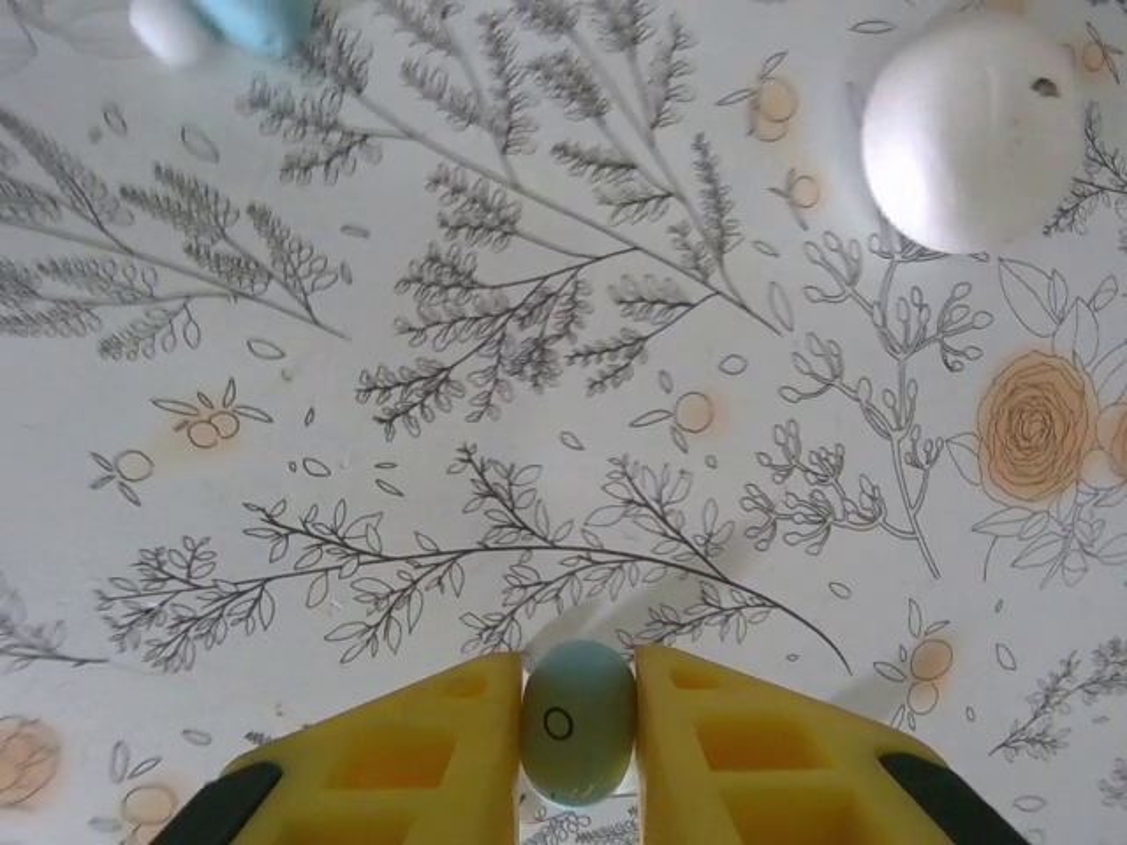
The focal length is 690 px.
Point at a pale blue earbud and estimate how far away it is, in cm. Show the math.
Location: (576, 726)
Opposite edges: (578, 639), (578, 807)
Span in the image = 807 - 639 = 168 px
True span: about 2.1 cm
Depth = focal length * true span / span in the image = 690 * 2.1 / 168 = 8.6 cm
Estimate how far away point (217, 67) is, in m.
0.119
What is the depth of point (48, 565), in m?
0.119
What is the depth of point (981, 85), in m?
0.137
